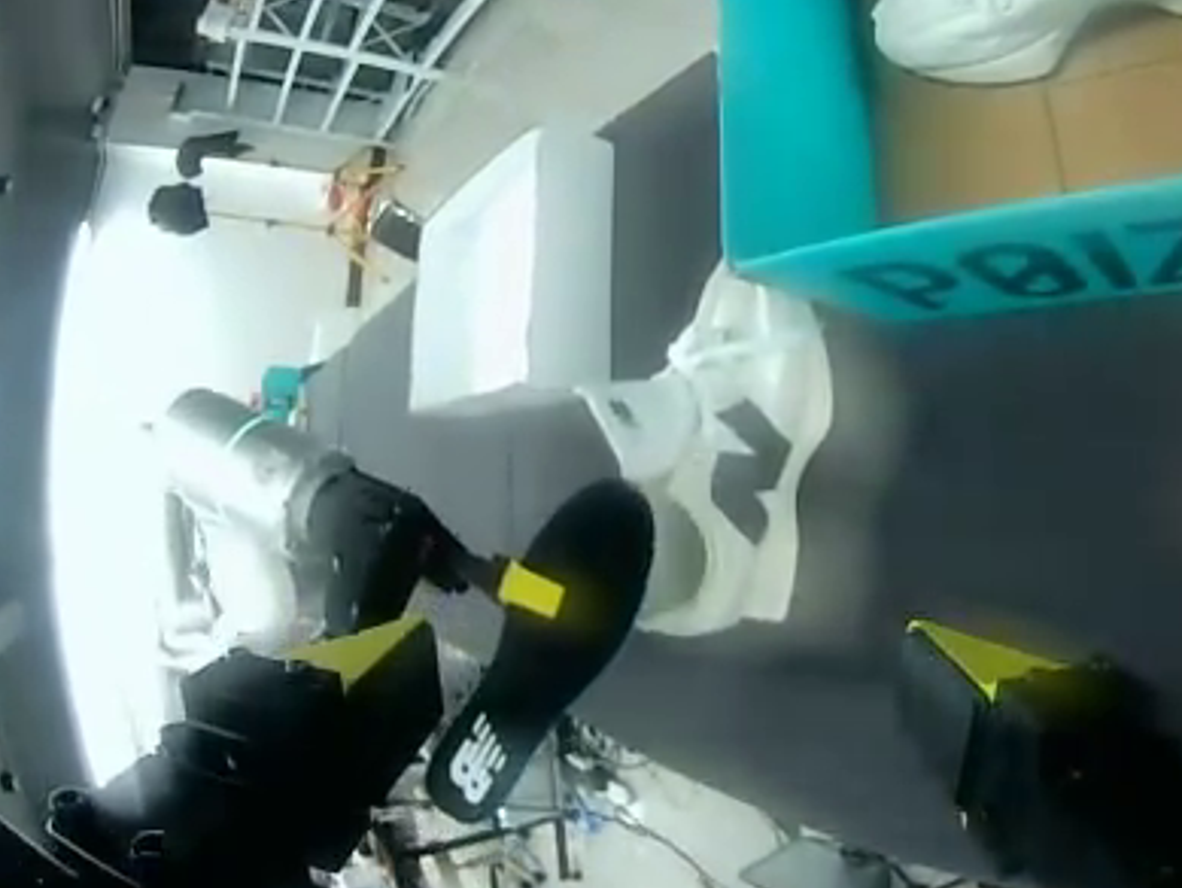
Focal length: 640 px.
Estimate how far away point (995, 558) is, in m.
0.35
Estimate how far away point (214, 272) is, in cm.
365.8
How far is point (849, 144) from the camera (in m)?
0.41
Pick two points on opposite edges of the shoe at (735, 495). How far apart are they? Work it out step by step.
Real span ~ 22.9 cm
Edges: (692, 322), (765, 617)
Apparent span = sqrt((765 - 692)**2 + (617 - 322)**2) = 304 px
